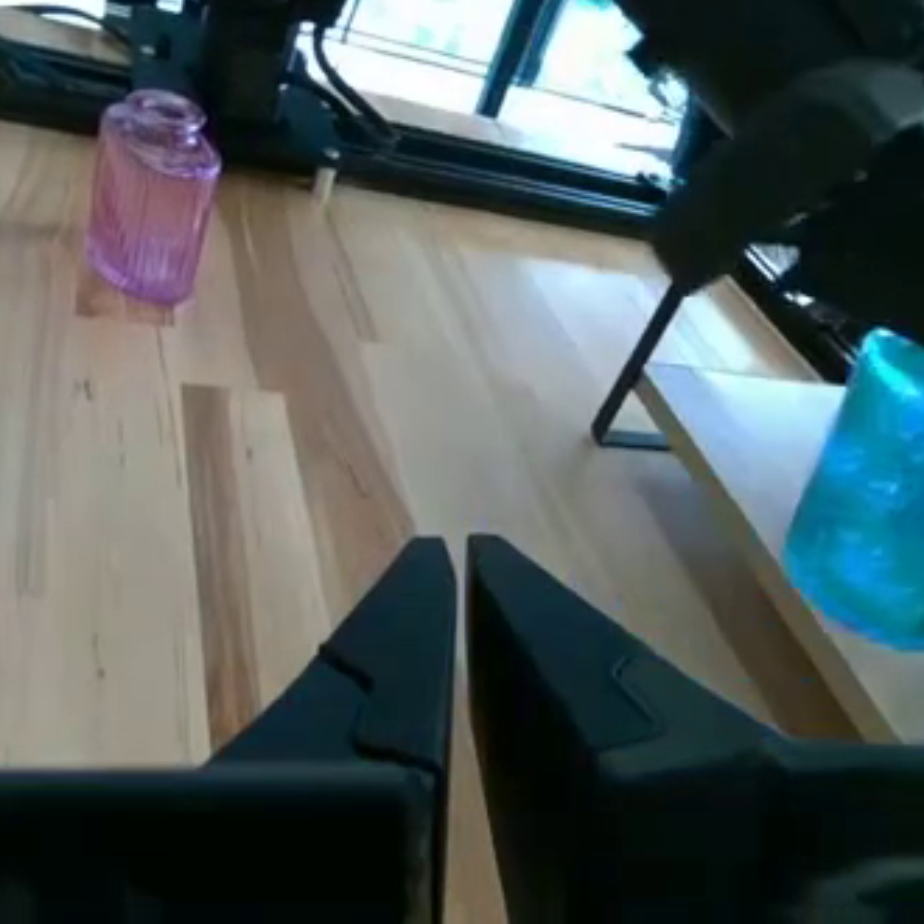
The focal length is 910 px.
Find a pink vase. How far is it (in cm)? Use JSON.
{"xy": [158, 155], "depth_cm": 39.3}
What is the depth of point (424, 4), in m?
2.94
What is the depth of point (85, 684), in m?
0.26
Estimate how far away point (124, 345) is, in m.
0.39
